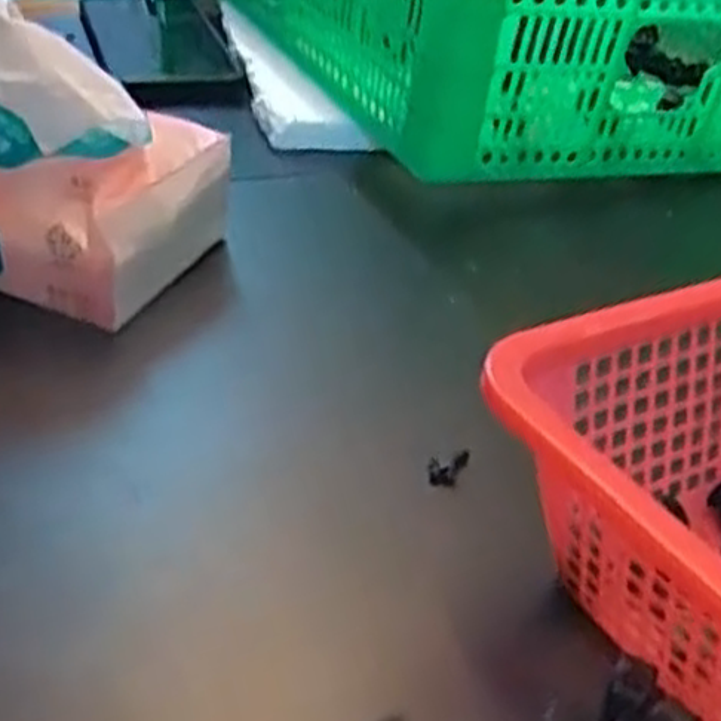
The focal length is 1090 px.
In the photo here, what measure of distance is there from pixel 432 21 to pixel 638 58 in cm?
23.4

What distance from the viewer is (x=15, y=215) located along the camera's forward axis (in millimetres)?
414

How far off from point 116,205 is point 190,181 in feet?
0.133

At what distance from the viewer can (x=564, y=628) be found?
341mm

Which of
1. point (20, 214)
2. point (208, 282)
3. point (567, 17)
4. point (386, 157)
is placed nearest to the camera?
point (20, 214)

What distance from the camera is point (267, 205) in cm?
52.0

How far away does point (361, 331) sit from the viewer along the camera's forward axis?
1.573 feet

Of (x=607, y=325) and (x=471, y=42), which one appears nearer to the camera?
(x=607, y=325)

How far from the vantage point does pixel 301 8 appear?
655 millimetres

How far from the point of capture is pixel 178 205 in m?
0.439

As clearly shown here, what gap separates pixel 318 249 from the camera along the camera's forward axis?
502 millimetres

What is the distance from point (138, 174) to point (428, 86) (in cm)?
16.5

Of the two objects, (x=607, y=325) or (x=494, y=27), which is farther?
(x=494, y=27)

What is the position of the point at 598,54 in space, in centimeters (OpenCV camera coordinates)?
(12.0, -15.4, 54.1)

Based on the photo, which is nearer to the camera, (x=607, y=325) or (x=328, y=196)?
(x=607, y=325)

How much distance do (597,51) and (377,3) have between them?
0.121 m

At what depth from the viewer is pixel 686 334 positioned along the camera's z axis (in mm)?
350

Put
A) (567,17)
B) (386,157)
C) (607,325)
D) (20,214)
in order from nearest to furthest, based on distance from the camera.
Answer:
1. (607,325)
2. (20,214)
3. (567,17)
4. (386,157)

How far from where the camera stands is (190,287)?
460 mm

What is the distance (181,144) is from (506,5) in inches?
6.55

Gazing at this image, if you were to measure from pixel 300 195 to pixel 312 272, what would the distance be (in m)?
0.056

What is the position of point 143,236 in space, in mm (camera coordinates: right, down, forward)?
(-84, -48, 421)

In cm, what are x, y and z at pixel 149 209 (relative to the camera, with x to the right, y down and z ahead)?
(-8.3, -5.9, 42.4)
